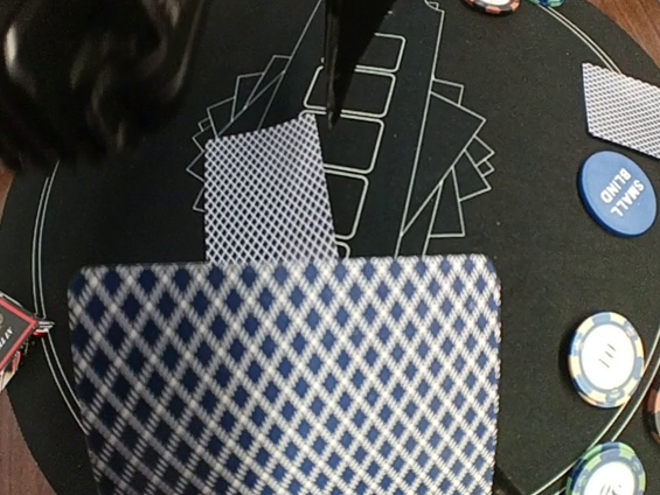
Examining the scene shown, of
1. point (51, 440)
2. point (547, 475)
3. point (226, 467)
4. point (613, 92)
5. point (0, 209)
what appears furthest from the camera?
point (0, 209)

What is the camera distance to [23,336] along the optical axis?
0.171m

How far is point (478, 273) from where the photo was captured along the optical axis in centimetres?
5.9

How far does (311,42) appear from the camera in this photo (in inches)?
8.89

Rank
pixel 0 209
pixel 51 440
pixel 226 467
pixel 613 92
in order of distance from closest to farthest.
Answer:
pixel 226 467 → pixel 51 440 → pixel 613 92 → pixel 0 209

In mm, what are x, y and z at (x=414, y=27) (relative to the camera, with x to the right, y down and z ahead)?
(53, -141, 221)

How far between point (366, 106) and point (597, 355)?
0.167 m

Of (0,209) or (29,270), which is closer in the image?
(29,270)

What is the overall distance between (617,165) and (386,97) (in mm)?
132

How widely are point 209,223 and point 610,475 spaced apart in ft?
0.721

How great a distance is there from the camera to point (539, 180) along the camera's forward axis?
6.88 inches

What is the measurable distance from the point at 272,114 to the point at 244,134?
19mm

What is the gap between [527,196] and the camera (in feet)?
0.566

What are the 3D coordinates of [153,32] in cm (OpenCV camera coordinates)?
(-1.8, -2.1, 3.2)

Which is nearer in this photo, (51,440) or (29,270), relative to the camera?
(51,440)

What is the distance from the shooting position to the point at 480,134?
0.187 m

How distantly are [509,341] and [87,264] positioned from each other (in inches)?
8.59

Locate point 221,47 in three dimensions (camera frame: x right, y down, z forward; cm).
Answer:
(-7.4, -13.6, 23.7)

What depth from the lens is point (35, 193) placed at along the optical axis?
0.218 meters

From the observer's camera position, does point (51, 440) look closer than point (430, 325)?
No

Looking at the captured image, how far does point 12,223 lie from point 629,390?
371mm

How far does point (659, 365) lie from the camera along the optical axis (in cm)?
13.5

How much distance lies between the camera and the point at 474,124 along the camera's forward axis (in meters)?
0.190
